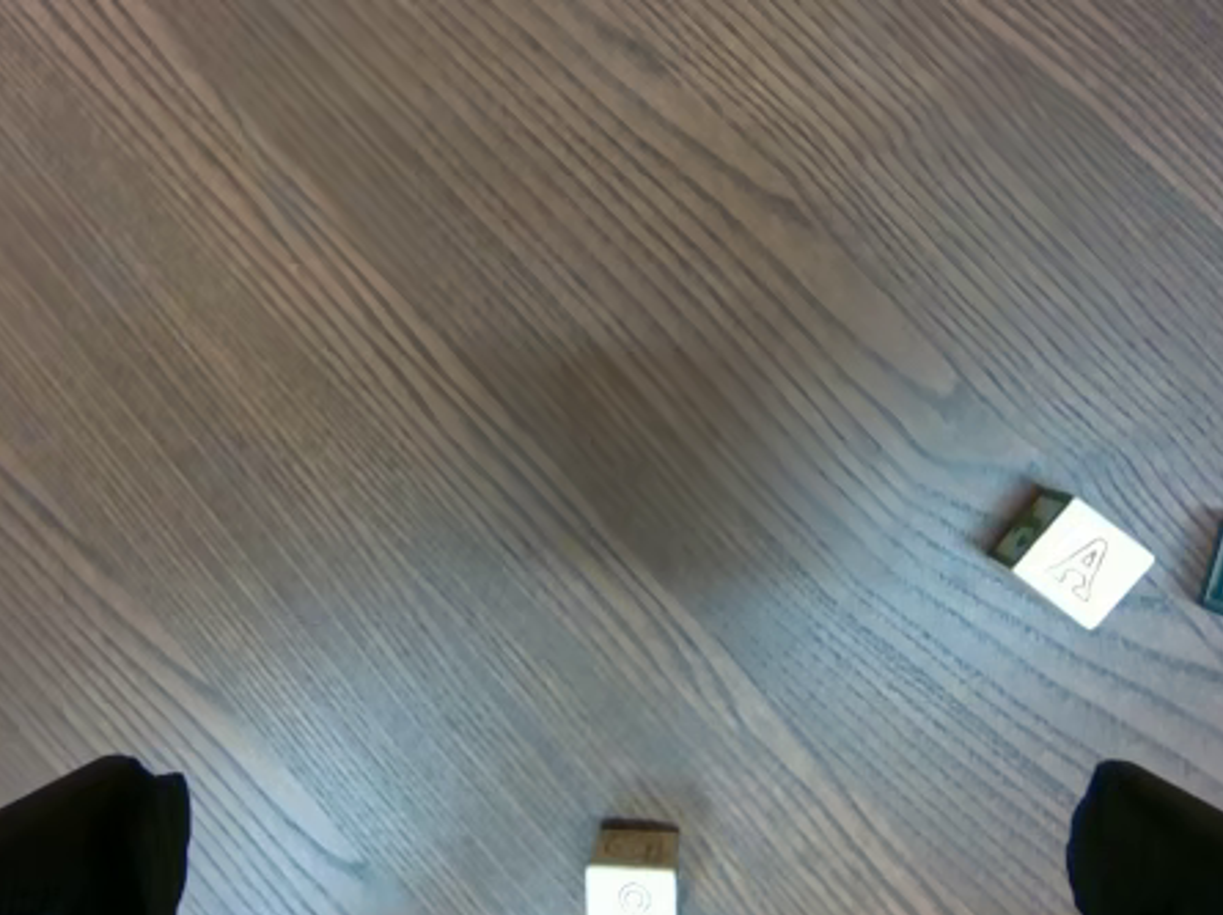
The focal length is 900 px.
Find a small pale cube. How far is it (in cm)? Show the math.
Pixel: (630, 875)
Edges: (586, 887), (674, 890)
Apparent size = √((674 - 586)² + (890 - 887)²) = 88 px
Real size ≈ 3.0 cm
Depth = focal length × real size / apparent size = 900 × 3.0 / 88 = 30.7 cm
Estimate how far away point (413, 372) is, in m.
0.330
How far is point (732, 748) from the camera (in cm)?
32.5
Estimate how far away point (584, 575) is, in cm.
32.7
